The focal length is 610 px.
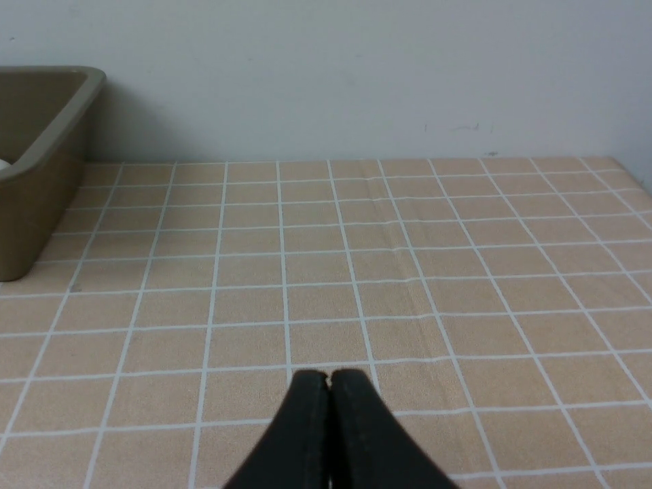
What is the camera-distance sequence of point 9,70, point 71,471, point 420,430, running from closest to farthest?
1. point 71,471
2. point 420,430
3. point 9,70

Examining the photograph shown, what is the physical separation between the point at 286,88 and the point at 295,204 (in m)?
0.109

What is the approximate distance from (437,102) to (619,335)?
0.267 m

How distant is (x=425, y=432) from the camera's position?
1.020ft

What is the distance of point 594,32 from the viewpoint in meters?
0.529

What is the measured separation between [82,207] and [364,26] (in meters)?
0.274

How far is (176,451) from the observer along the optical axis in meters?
0.298

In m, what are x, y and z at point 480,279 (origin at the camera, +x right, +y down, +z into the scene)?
(0.105, 0.024, 0.423)

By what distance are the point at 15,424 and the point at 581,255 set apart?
38.0 centimetres

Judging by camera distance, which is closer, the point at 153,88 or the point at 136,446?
the point at 136,446

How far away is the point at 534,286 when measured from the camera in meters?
0.418

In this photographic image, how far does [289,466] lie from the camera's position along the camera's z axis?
0.081 meters

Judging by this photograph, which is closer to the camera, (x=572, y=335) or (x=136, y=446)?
(x=136, y=446)

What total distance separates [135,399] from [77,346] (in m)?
0.060

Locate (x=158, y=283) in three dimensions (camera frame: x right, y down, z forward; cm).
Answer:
(-11.2, 2.6, 41.1)

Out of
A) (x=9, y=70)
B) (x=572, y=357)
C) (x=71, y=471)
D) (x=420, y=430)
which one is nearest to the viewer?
(x=71, y=471)

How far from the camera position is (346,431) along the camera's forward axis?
0.091 meters

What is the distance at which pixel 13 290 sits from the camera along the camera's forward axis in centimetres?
40.1

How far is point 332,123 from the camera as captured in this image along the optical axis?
0.562 metres

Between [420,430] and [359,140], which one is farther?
[359,140]

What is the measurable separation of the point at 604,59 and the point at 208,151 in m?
0.358

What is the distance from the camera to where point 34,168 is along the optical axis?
360 millimetres

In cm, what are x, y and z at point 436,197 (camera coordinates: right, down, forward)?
(9.3, -4.0, 52.3)
